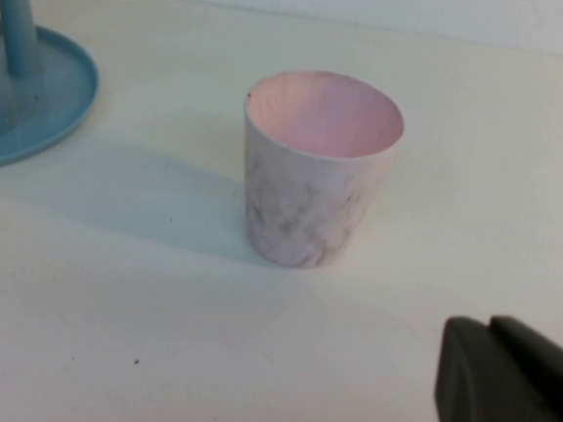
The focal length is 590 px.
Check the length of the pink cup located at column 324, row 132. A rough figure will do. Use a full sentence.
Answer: The longest side of the pink cup located at column 324, row 132 is approximately 0.11 meters.
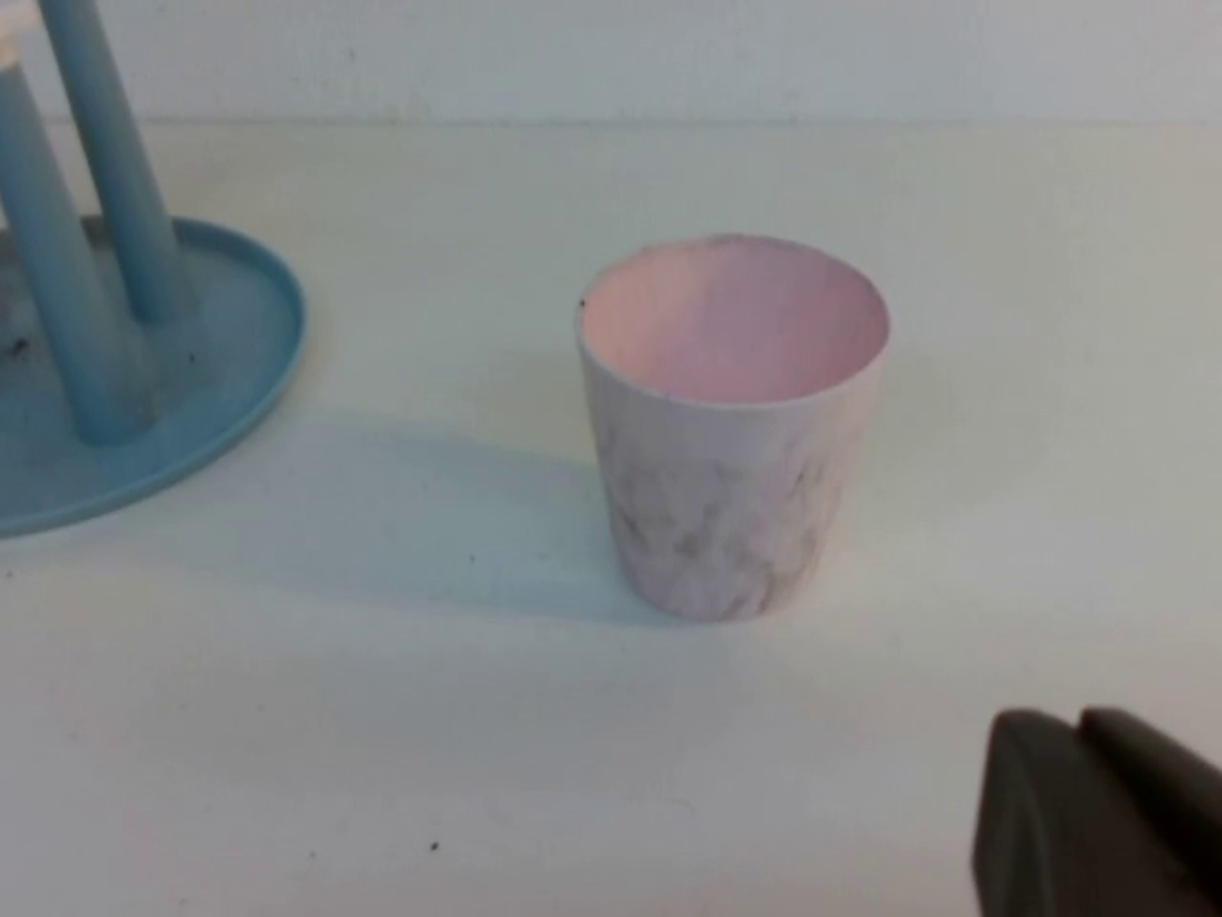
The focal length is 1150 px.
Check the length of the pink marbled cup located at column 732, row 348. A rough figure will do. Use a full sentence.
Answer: The longest side of the pink marbled cup located at column 732, row 348 is approximately 0.11 meters.
